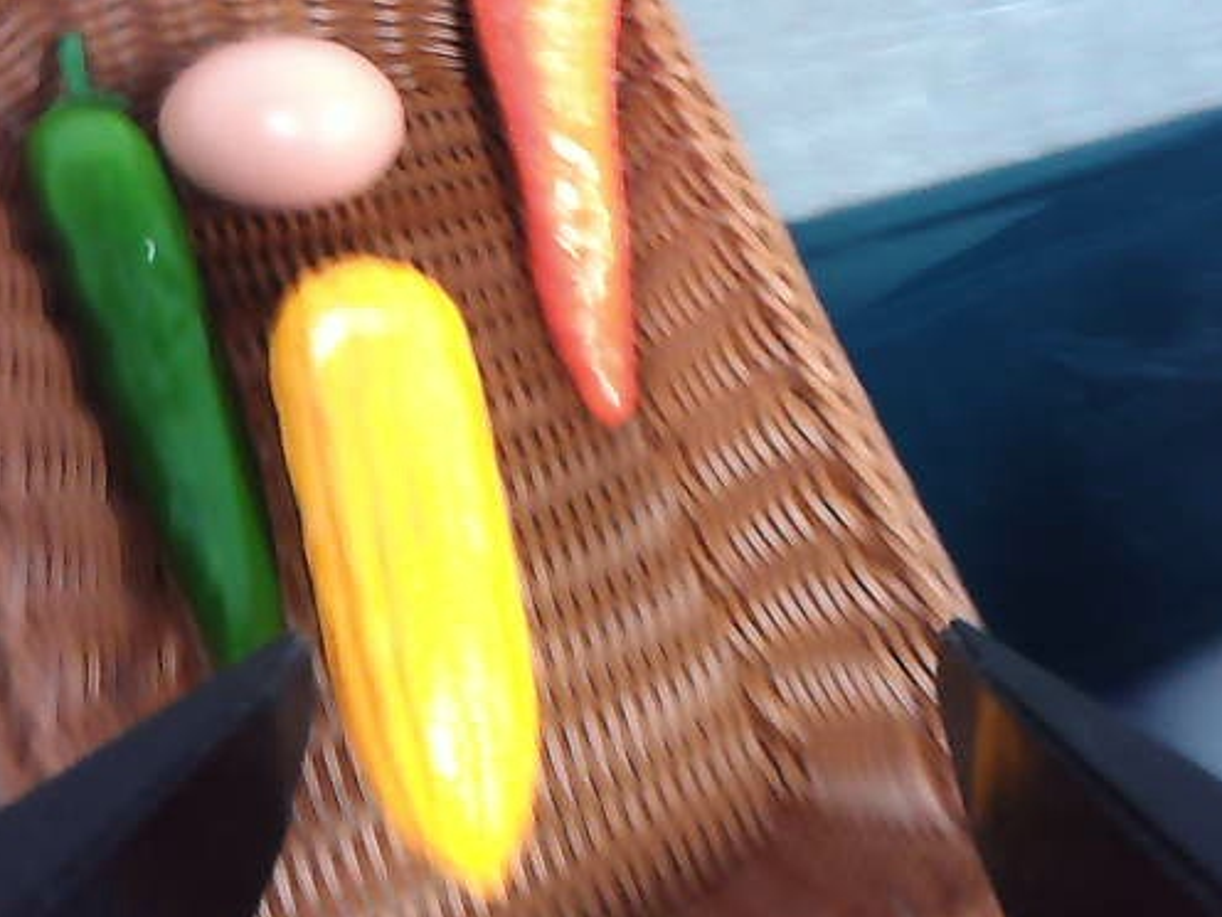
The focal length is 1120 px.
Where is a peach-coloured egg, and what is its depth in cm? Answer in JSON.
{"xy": [284, 119], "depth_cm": 27.9}
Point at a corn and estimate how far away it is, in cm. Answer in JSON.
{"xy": [407, 548], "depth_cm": 24.0}
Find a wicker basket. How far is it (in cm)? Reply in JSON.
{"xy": [784, 538], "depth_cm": 28.3}
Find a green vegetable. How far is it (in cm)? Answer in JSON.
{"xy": [156, 375], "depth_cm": 25.9}
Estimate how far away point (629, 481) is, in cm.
30.6
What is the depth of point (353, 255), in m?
0.308
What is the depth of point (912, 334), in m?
0.355
